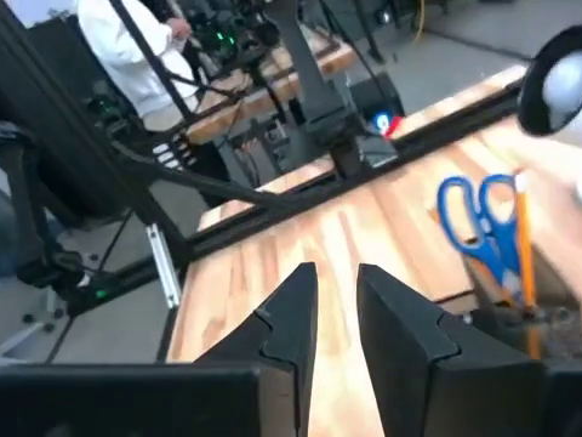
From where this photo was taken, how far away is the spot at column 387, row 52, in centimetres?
around 398.5 centimetres
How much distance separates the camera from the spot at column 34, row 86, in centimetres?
around 58.6 centimetres
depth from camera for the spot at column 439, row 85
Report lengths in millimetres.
around 2766 millimetres
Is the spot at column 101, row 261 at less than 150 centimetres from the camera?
no
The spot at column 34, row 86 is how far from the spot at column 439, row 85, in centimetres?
around 271.9 centimetres
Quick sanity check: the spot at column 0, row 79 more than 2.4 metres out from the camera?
yes
